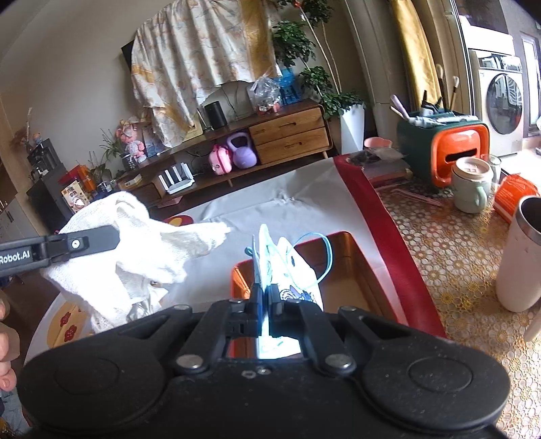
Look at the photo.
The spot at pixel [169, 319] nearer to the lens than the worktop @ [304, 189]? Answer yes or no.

Yes

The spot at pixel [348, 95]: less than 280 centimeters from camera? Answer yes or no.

Yes

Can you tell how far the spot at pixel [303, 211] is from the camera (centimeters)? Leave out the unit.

51.0

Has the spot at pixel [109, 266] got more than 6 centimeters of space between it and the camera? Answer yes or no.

Yes

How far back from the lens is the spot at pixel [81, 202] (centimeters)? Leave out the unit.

188.9

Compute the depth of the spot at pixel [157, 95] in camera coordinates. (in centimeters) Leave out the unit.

150.6

